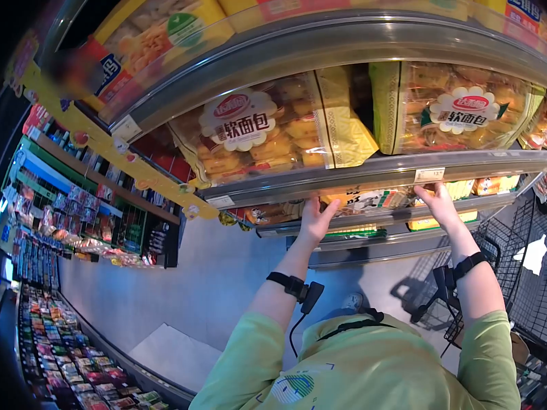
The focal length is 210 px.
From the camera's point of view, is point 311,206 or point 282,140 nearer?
point 282,140

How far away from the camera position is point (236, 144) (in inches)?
13.01

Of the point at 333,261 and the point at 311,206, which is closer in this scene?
the point at 311,206

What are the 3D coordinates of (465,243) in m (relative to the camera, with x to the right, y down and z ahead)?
(0.343, 0.069, 0.256)

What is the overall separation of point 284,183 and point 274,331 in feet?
0.902

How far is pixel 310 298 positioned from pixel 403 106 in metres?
0.382

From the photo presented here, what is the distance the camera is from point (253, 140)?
320mm

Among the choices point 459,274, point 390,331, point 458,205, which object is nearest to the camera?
point 459,274

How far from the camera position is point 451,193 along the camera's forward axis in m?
0.464

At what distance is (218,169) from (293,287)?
26.8cm

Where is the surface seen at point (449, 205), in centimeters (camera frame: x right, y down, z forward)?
(34.2, -0.1, 30.4)

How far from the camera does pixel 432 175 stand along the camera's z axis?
0.316 metres

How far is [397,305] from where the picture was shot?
46.69 inches

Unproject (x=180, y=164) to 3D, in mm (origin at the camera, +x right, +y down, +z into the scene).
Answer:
(-212, -91, 440)

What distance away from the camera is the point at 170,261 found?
1967mm

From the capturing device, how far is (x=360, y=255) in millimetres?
1283

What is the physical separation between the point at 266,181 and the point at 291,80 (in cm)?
20.2

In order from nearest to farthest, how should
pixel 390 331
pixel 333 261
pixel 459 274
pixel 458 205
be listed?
pixel 459 274 < pixel 390 331 < pixel 458 205 < pixel 333 261

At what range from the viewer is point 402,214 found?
538 mm

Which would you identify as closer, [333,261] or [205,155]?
[205,155]

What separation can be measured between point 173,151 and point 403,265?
149.5cm

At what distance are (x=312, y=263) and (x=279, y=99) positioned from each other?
130.4 centimetres

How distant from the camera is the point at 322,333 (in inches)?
18.40
